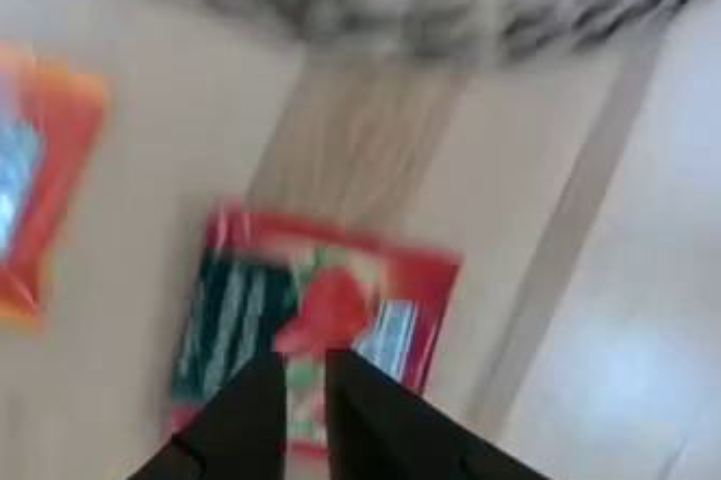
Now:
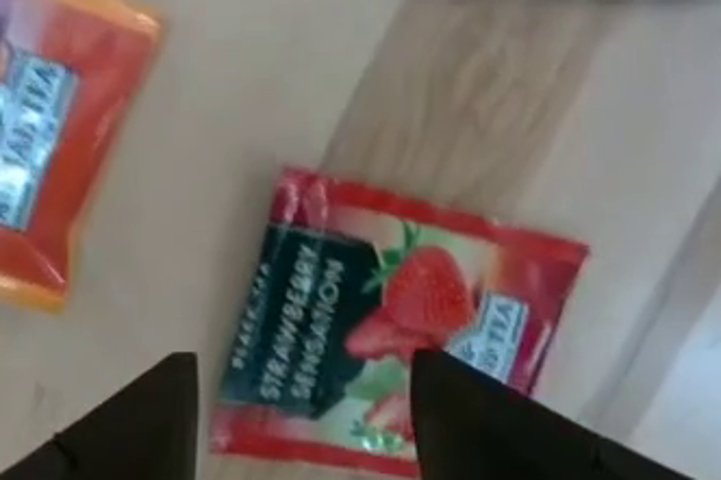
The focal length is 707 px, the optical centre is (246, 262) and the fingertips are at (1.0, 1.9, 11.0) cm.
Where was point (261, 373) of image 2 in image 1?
[203, 374]
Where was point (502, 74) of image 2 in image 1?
[383, 125]
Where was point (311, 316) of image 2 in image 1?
[242, 325]
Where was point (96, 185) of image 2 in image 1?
[63, 223]
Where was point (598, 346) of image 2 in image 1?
[476, 339]
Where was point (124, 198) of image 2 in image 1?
[85, 233]
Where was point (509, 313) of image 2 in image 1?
[402, 316]
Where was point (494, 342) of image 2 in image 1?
[390, 340]
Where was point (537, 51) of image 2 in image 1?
[408, 106]
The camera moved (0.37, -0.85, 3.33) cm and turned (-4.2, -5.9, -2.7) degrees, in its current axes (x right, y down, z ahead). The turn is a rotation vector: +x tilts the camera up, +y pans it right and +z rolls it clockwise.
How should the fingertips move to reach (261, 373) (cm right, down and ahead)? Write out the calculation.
Same point in image 1: (203, 374)
Lens distortion: small
With the camera's turn undone = (203, 374) rotated by (4.2, 5.9, 2.7) degrees = (272, 321)
Disparity in y = 321 - 373 = -52 px
Pixels from centre = 321 - 262 = 59 px
Depth = (focal length × move down - pixels from centre × move ahead) / disparity = (707 × (-0.85) - 59 × 3.33) / (-52) = (-600.95 - 196.47) / (-52) = -797.42 / (-52) = 15.3 cm
Right of the camera = (x - centre x) × depth / focal length = (261 - 246) × 15.3 / 707 = 0.3 cm
Down from the camera = (y - centre y) × depth / focal length = (373 - 262) × 15.3 / 707 = 2.4 cm
Offset = (right, down, depth) - fingertips = (0.3, 2.4, 15.3) - (1.0, 1.9, 11.0) = (-0.7, 0.5, 4.3) cm
Between the fingers? no
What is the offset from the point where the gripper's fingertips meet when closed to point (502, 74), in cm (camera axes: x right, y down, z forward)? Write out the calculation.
Same point in image 1: (383, 125)
Lens distortion: small
With the camera's turn undone = (383, 125) rotated by (4.2, 5.9, 2.7) degrees = (471, 75)
Disparity in x = 471 - 502 = -31 px
Pixels from centre = 471 - 246 = 225 px
Depth = (focal length × move right - pixels from centre × move ahead) / disparity = (707 × 0.37 - 225 × 3.33) / (-31) = (261.59 - 749.25) / (-31) = -487.66 / (-31) = 15.7 cm
Right of the camera = (x - centre x) × depth / focal length = (502 - 246) × 15.7 / 707 = 5.7 cm
Down from the camera = (y - centre y) × depth / focal length = (74 - 262) × 15.7 / 707 = -4.2 cm
Offset = (right, down, depth) - fingertips = (5.7, -4.2, 15.7) - (1.0, 1.9, 11.0) = (4.7, -6.1, 4.7) cm
Between the fingers? no
